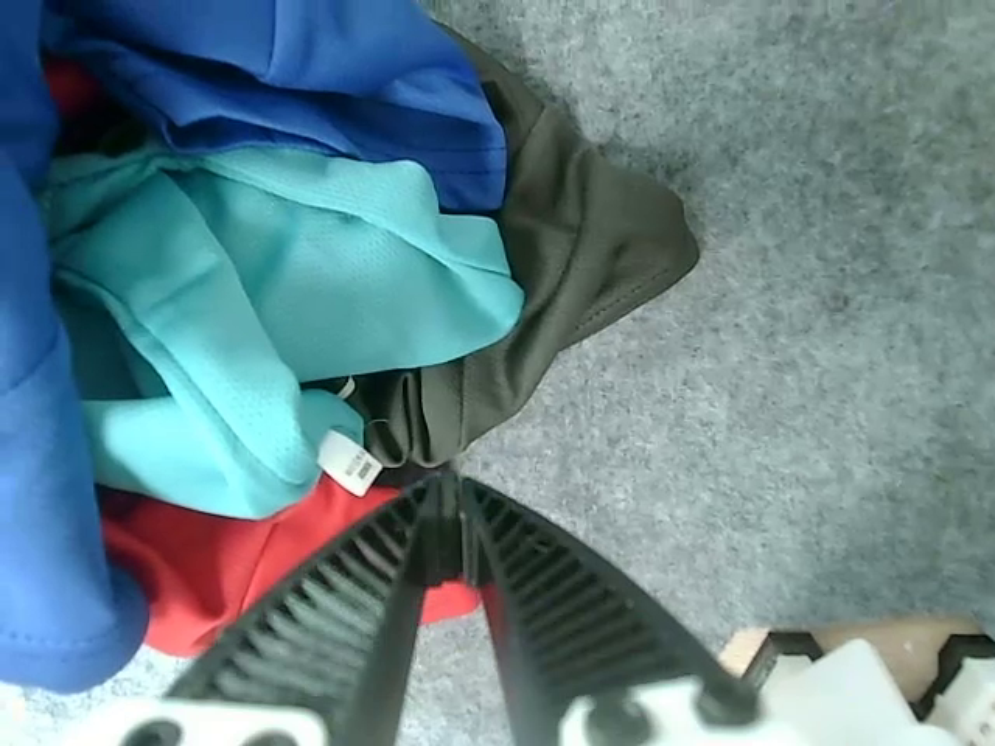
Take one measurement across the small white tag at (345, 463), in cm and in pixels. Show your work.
Real size ~ 1.0 cm
Opposite edges: (334, 481), (358, 445)
Size in the image = sqrt((358 - 334)**2 + (481 - 445)**2) = 43 px
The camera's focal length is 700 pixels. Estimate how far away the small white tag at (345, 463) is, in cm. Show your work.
Distance = focal length * real size / size in the image = 700 * 1.0 / 43 = 16.3 cm
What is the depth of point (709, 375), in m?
0.227
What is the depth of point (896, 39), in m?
0.201
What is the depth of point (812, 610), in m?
0.229
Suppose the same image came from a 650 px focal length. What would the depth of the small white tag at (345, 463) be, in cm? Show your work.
Distance = focal length * real size / size in the image = 650 * 1.0 / 43 = 15.1 cm
